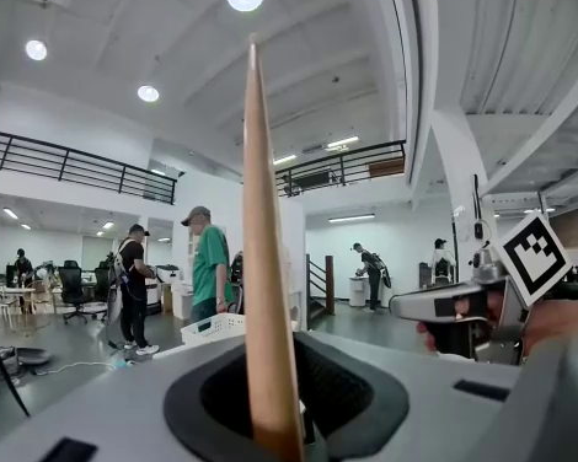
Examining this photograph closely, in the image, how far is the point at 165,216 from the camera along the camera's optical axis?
4.351 meters

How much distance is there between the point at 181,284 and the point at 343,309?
11.887 feet

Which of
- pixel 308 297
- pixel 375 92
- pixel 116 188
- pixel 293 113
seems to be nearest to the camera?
pixel 308 297

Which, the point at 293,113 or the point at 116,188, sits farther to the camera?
the point at 293,113

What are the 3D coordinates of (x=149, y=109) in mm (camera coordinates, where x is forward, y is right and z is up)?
(3917, -3817, 3459)

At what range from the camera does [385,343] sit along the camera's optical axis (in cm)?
227.2

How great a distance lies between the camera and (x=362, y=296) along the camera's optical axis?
4.349 m

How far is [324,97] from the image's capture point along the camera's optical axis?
5211 mm

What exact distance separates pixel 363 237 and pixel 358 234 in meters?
0.168

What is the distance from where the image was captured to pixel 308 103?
5.468 metres

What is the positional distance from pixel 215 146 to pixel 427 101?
21.758 ft

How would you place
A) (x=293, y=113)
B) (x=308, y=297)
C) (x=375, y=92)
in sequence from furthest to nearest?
(x=293, y=113), (x=375, y=92), (x=308, y=297)

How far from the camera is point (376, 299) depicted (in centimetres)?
397.3

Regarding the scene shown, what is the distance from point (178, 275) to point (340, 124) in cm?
724.8

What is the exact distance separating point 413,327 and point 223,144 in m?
7.835

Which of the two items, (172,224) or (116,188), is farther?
(172,224)

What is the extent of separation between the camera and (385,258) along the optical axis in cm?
453.4

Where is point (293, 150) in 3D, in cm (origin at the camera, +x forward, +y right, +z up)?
(780.7, 20.2, 352.5)

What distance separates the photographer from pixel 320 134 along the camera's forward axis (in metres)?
6.952

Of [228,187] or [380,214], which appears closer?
[228,187]

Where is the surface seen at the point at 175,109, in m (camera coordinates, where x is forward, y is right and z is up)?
(4.574, -3.396, 3.755)

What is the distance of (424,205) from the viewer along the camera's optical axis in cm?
426.5

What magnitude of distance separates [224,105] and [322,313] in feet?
21.484
